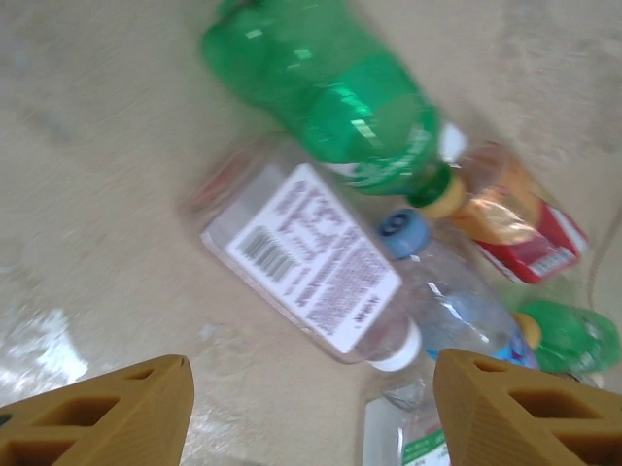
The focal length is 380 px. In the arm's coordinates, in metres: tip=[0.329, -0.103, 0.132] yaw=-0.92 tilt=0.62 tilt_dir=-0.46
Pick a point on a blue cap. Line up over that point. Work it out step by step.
Blue cap: at (404, 232)
Going straight down, the gripper lands at: (185, 260)
Offset right in the image ≈ 0.117 m
Offset up in the image ≈ 0.008 m
Image right, in the arm's axes = (cos(yaw), sin(yaw)) = (cos(-0.92), sin(-0.92)) = (0.606, -0.796)
Image up, in the arm's axes = (-sin(yaw), cos(yaw)) = (0.796, 0.606)
Move = offset right * image right + offset up * image up = 0.117 * (0.606, -0.796) + 0.008 * (0.796, 0.606) = (0.077, -0.088) m
Goal = tip + move = (0.329, -0.103) + (0.077, -0.088) = (0.406, -0.191) m
Distance to move = sqrt(0.077^2 + (-0.088)^2) = 0.117 m
Lined up before moving (within 0.02 m)? 0.117 >= 0.02, so no
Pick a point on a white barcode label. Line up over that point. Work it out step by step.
White barcode label: at (303, 248)
Going straight down, the gripper lands at: (185, 260)
Offset right in the image ≈ 0.044 m
Offset up in the image ≈ 0.010 m
Image right, in the arm's axes = (cos(yaw), sin(yaw)) = (cos(-0.92), sin(-0.92)) = (0.606, -0.796)
Image up, in the arm's axes = (-sin(yaw), cos(yaw)) = (0.796, 0.606)
Move = offset right * image right + offset up * image up = 0.044 * (0.606, -0.796) + 0.010 * (0.796, 0.606) = (0.035, -0.029) m
Goal = tip + move = (0.329, -0.103) + (0.035, -0.029) = (0.364, -0.132) m
Distance to move = sqrt(0.035^2 + (-0.029)^2) = 0.045 m
Lined up before moving (within 0.02 m)? 0.045 >= 0.02, so no
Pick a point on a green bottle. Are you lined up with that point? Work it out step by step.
Green bottle: at (579, 340)
Going straight down, the gripper lands at: (185, 260)
Offset right in the image ≈ 0.302 m
Offset up in the image ≈ -0.099 m
Image right, in the arm's axes = (cos(yaw), sin(yaw)) = (cos(-0.92), sin(-0.92)) = (0.606, -0.796)
Image up, in the arm's axes = (-sin(yaw), cos(yaw)) = (0.796, 0.606)
Move = offset right * image right + offset up * image up = 0.302 * (0.606, -0.796) + (-0.099) * (0.796, 0.606) = (0.104, -0.300) m
Goal = tip + move = (0.329, -0.103) + (0.104, -0.300) = (0.433, -0.403) m
Distance to move = sqrt(0.104^2 + (-0.300)^2) = 0.318 m
Lined up (within 0.02 m)? 0.318 >= 0.02, so no
